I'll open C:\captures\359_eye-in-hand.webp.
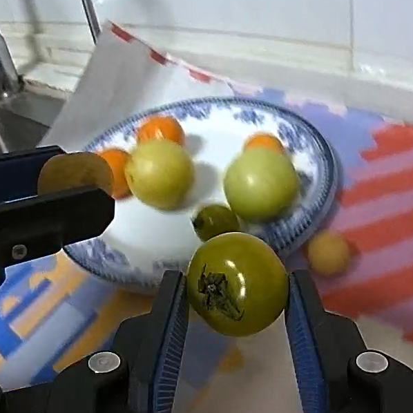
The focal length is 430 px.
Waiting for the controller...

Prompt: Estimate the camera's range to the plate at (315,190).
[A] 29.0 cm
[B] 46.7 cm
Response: [A] 29.0 cm

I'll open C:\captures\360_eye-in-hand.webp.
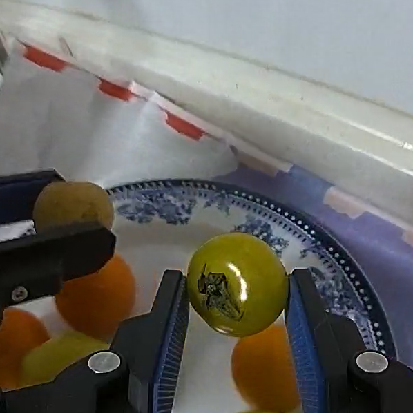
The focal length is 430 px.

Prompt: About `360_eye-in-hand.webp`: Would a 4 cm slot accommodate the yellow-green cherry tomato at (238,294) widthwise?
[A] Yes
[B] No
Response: [A] Yes

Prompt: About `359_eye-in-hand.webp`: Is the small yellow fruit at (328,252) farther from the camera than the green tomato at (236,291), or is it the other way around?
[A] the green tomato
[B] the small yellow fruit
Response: [B] the small yellow fruit

